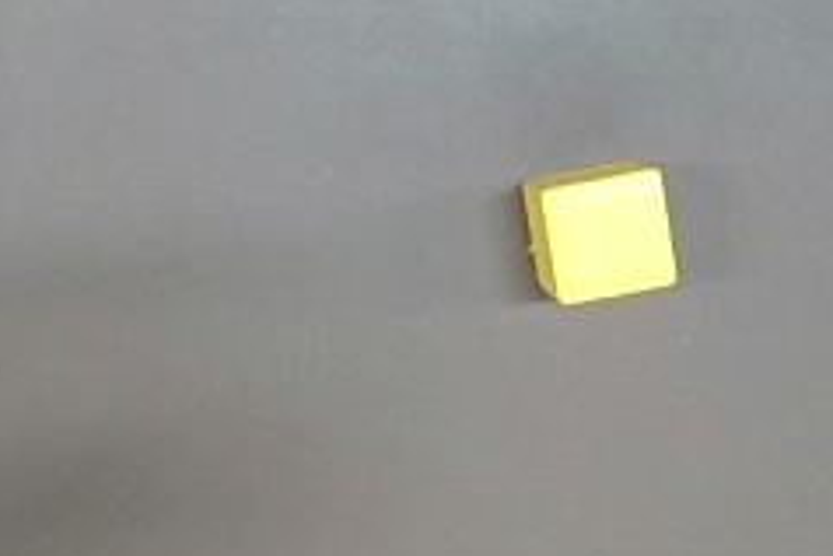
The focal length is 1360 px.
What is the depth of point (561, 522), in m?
0.611
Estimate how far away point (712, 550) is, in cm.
61.2
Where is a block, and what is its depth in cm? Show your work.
Pixel: (600, 236)
Opposite edges: (531, 246), (673, 220)
Apparent size = √((673 − 531)² + (246 − 220)²) = 144 px
Physical size ≈ 5.7 cm
Depth = focal length × physical size ÷ apparent size = 1360 × 5.7 ÷ 144 = 53.8 cm
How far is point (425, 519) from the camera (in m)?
0.611
